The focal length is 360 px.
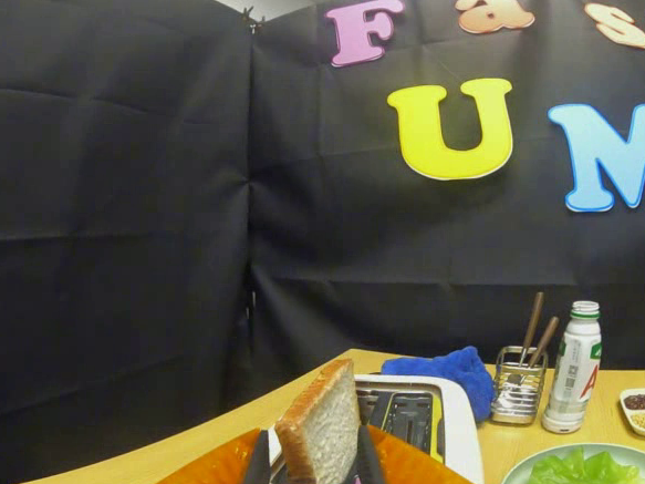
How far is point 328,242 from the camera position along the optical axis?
962 millimetres

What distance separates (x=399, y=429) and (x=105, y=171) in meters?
0.806

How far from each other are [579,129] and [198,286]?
1054 mm

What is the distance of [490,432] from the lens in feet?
1.290

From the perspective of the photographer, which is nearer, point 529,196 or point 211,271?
point 529,196

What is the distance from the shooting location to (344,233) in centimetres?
93.8

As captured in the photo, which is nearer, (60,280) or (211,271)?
(60,280)

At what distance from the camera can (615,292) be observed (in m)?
0.585

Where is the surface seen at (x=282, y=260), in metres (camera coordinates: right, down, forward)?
(-0.114, 0.061, 1.035)

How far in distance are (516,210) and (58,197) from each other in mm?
979

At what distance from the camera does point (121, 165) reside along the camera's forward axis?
0.733 meters

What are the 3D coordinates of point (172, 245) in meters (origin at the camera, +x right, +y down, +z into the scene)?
(-0.375, 0.001, 0.853)

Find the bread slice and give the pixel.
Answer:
[320, 434]

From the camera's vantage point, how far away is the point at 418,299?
829 mm

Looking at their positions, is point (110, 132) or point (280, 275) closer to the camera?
point (110, 132)

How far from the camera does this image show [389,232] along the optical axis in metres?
0.876

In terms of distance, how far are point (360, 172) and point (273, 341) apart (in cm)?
61.4

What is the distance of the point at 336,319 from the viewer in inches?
37.01
